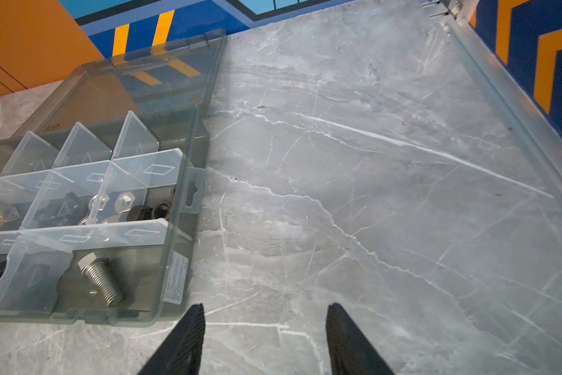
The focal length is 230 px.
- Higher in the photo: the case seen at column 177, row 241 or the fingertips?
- the case seen at column 177, row 241
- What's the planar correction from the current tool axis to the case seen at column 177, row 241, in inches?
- left: 2.7 in / down: 1.4 in
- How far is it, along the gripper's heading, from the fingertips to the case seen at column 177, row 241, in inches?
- 3.4 in
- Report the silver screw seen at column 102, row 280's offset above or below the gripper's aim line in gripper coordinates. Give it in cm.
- down: 8.2 cm
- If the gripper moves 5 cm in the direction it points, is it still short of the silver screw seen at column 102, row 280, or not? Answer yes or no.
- yes
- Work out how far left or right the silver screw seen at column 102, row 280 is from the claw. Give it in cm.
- left: 14.9 cm
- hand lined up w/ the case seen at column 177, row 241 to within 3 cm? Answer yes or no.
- no
